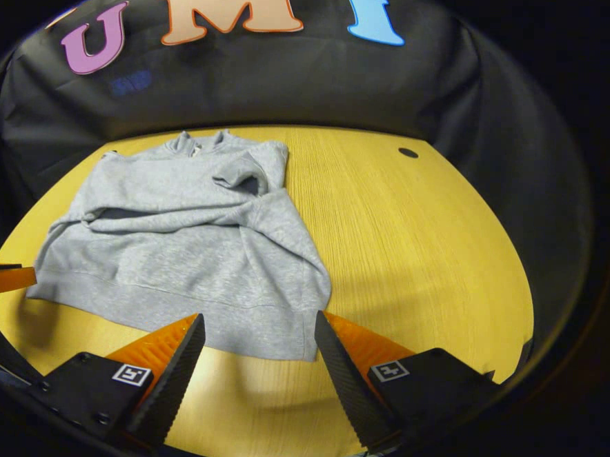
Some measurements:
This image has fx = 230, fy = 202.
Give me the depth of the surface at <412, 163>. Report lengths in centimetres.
46.4 cm.

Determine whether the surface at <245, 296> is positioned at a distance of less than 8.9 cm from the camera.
No.

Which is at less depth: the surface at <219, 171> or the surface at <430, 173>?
The surface at <219, 171>.

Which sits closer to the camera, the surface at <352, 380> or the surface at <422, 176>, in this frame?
The surface at <352, 380>.

